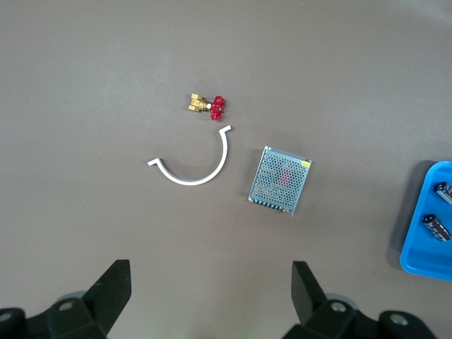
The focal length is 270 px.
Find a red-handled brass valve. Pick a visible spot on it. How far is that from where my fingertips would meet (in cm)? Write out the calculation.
Where the fingertips would meet: pixel (211, 276), depth ~ 16.4 cm
Red-handled brass valve: pixel (198, 104), depth ~ 57.9 cm
Ahead = object depth - fingertip depth = 57.9 - 16.4 = 41.5 cm
Right of the fingertips ~ -5.2 cm
Down from the fingertips ~ -20.7 cm
Distance = sqrt(ahead**2 + right**2 + down**2) = sqrt(41.5**2 + (-5.2)**2 + (-20.7)**2) = 46.7 cm
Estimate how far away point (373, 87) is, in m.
0.589
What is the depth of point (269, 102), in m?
0.598
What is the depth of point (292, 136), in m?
0.608
